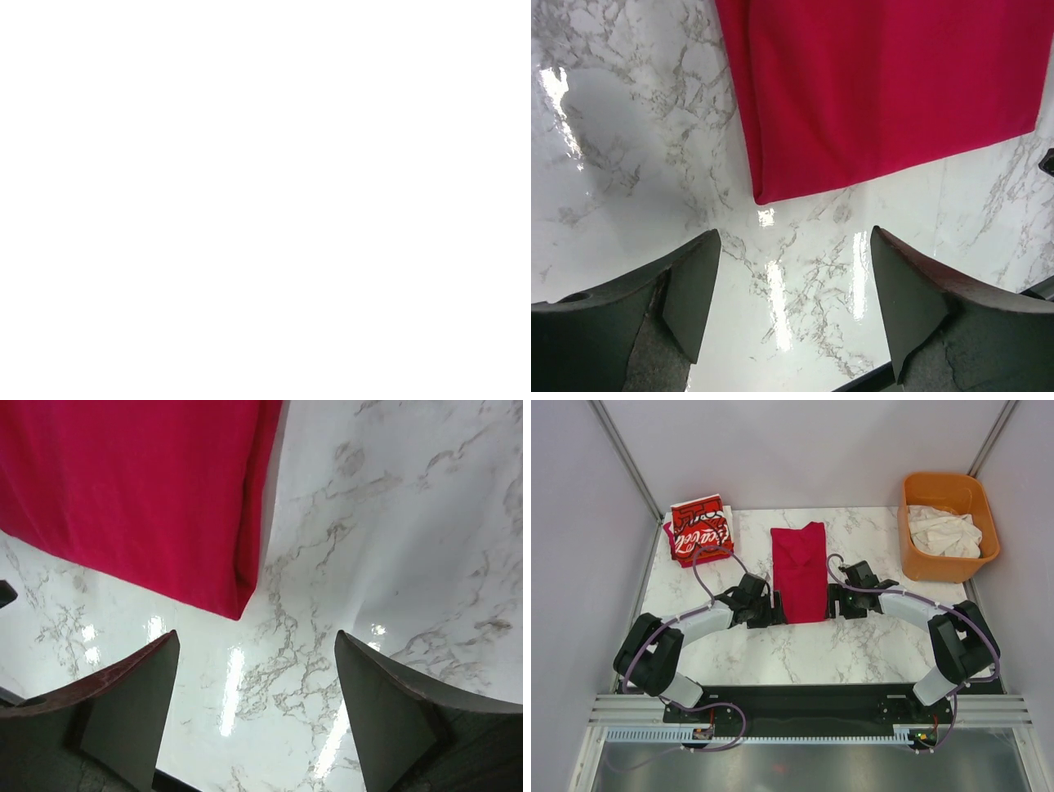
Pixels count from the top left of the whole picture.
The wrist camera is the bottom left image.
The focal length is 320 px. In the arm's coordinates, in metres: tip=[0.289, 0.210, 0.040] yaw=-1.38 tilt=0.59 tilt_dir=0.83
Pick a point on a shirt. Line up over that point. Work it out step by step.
Shirt: pixel (139, 489)
Going straight down, the gripper lands at: (276, 614)
Error right in the picture ~ -0.071 m
Error up in the picture ~ 0.064 m
Picture right, in the arm's axes = (cos(yaw), sin(yaw)) = (cos(-1.38), sin(-1.38)) = (0.190, -0.982)
Picture up, in the arm's axes = (-sin(yaw), cos(yaw)) = (0.982, 0.190)
Move = error right * picture right + error up * picture up = -0.071 * (0.190, -0.982) + 0.064 * (0.982, 0.190) = (0.049, 0.082) m
New position = tip + move = (0.289, 0.210) + (0.049, 0.082) = (0.338, 0.292) m
Distance to move = sqrt(0.049**2 + 0.082**2) = 0.096 m
Lined up already (within 0.02 m)? 0.096 >= 0.02, so no
